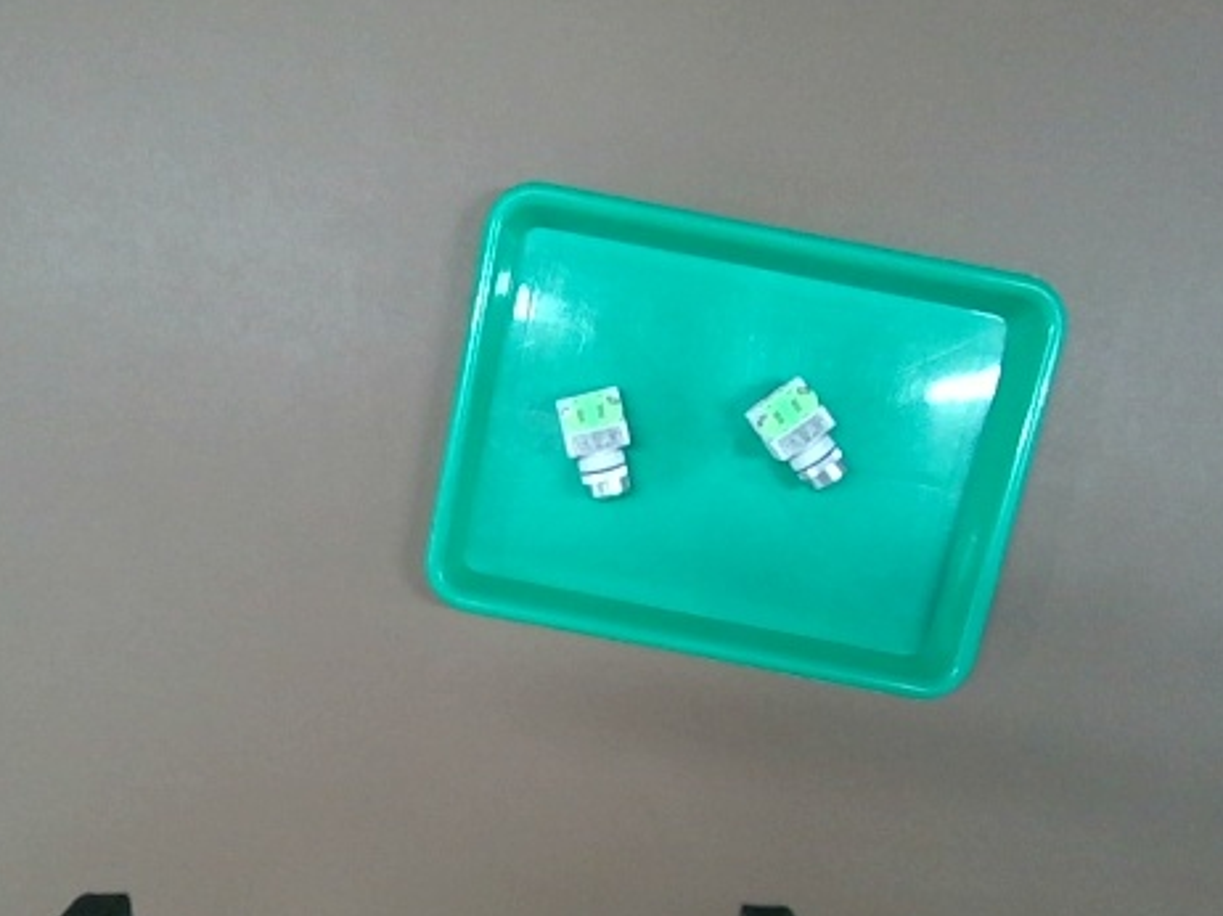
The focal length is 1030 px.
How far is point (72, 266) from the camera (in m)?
0.624
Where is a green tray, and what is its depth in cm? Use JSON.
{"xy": [859, 581], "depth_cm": 63.7}
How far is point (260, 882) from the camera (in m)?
0.693
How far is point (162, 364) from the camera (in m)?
0.633
